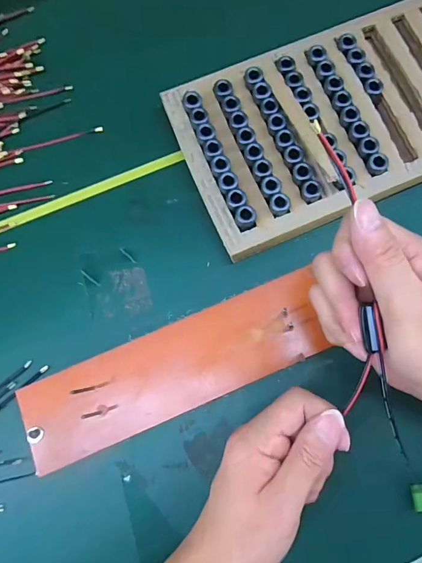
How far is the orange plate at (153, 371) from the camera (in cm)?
30.8
